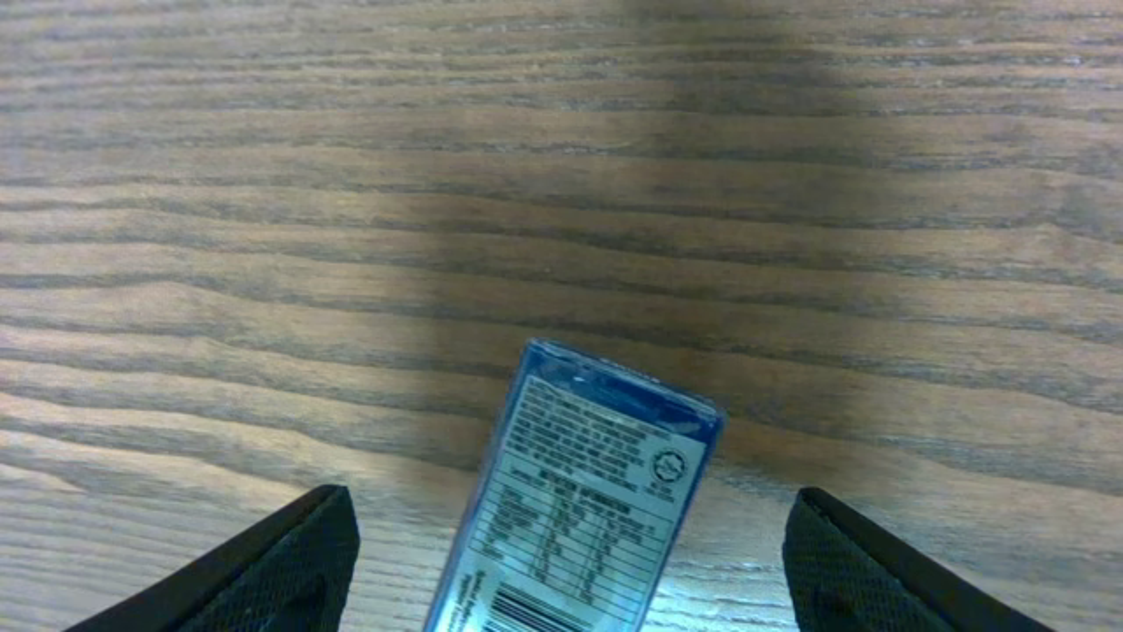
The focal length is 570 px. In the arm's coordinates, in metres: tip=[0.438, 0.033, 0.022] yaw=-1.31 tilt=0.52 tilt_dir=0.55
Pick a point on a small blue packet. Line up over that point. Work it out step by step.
Small blue packet: at (606, 436)
Where the gripper would land: (567, 506)
Offset right in the image ≈ 0.007 m
Offset up in the image ≈ 0.013 m
Image right, in the arm's axes = (cos(yaw), sin(yaw)) = (cos(-1.31), sin(-1.31)) = (0.258, -0.966)
Image up, in the arm's axes = (-sin(yaw), cos(yaw)) = (0.966, 0.258)
Move = offset right × image right + offset up × image up = 0.007 × (0.258, -0.966) + 0.013 × (0.966, 0.258) = (0.014, -0.003) m
Goal = tip + move = (0.438, 0.033) + (0.014, -0.003) = (0.452, 0.030) m
Length of the move = √(0.014² + (-0.003)²) = 0.014 m
Lined up before the move (within 0.02 m)? 0.014 < 0.02, so yes
